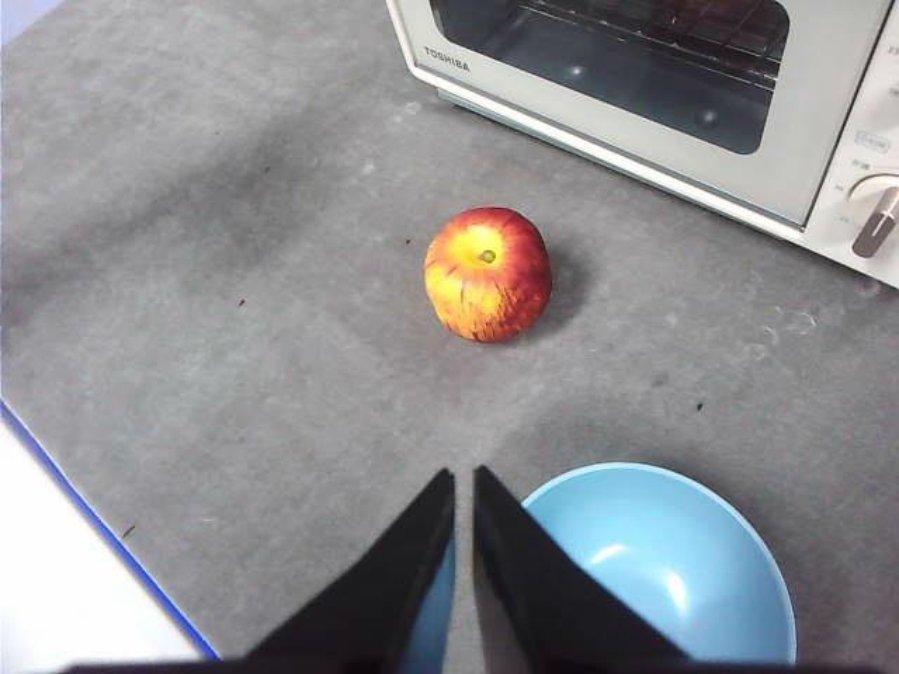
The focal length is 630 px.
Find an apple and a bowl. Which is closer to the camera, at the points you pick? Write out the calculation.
Apple: at (488, 274), depth ≈ 33.7 cm
Bowl: at (660, 562), depth ≈ 30.4 cm
Compare the depths: 30.4 < 33.7
Answer: bowl
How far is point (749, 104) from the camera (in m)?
0.304
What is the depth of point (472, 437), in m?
0.359
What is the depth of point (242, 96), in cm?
54.6
